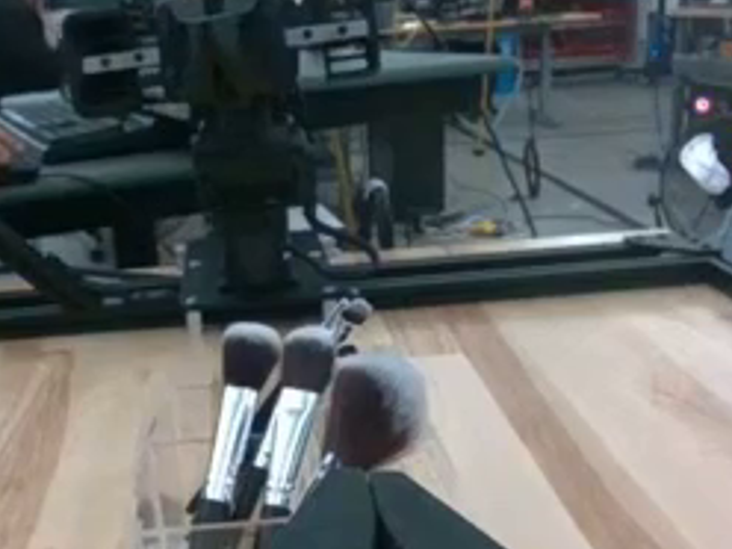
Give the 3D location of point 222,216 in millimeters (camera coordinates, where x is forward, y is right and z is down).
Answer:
(735, -111, -43)

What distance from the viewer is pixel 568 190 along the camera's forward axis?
12.800 feet

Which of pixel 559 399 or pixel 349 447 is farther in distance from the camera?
pixel 559 399

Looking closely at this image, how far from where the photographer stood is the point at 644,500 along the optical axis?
1.544ft

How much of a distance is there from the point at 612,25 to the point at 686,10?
322mm

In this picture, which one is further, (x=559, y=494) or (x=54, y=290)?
(x=54, y=290)

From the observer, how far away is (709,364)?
632mm

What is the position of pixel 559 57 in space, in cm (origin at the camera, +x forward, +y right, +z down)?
(446.9, 85.1, -96.3)

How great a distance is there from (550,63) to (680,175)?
3.911 ft

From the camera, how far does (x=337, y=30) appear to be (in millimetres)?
586

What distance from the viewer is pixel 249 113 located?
701mm

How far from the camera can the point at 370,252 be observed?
0.835 m

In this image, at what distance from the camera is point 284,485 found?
0.340 meters

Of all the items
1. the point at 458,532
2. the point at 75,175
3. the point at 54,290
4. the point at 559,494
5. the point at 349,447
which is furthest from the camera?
the point at 75,175

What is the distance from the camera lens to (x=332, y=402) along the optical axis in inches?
11.68

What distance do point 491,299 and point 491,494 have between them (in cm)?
30.8

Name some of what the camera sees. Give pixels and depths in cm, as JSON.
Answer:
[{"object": "brush heads", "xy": [296, 408], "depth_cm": 34.8}]

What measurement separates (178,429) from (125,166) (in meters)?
0.566
